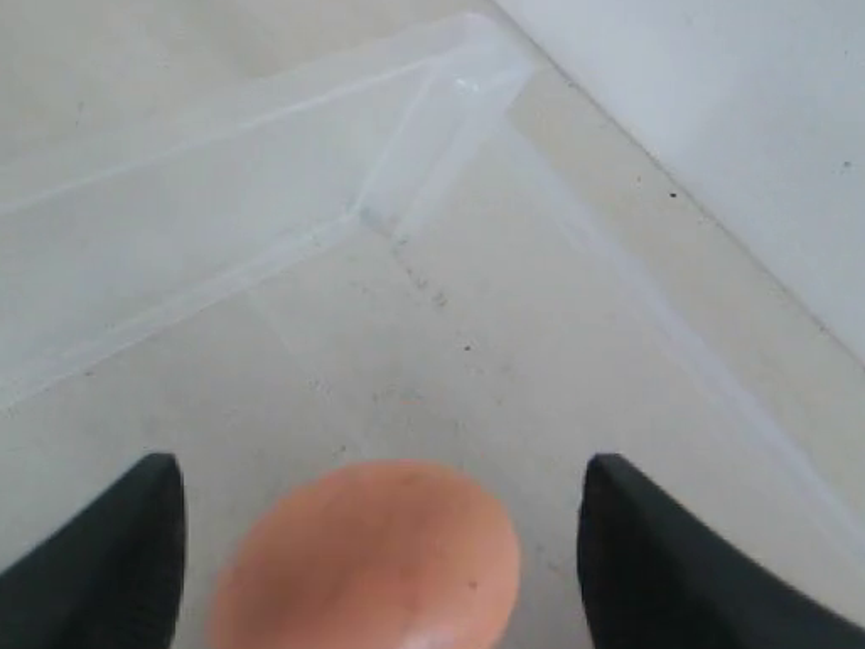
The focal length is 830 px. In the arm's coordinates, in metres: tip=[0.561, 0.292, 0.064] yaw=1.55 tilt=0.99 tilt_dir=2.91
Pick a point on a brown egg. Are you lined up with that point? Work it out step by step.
Brown egg: pixel (368, 585)
Where the gripper would land if it went straight down: (342, 562)
Gap right in the picture ≈ 0.004 m
Gap up in the picture ≈ -0.003 m
Picture right, in the arm's axes = (cos(yaw), sin(yaw)) = (cos(1.55), sin(1.55)) = (0.021, 1.000)
Picture up, in the arm's axes = (-sin(yaw), cos(yaw)) = (-1.000, 0.021)
Move = gap right × picture right + gap up × picture up = 0.004 × (0.021, 1.000) + (-0.003) × (-1.000, 0.021) = (0.003, 0.004) m
Target = tip + move = (0.561, 0.292) + (0.003, 0.004) = (0.564, 0.296) m
Length of the move = √(0.003² + 0.004²) = 0.005 m
Lined up (within 0.02 m)? 0.005 < 0.02, so yes
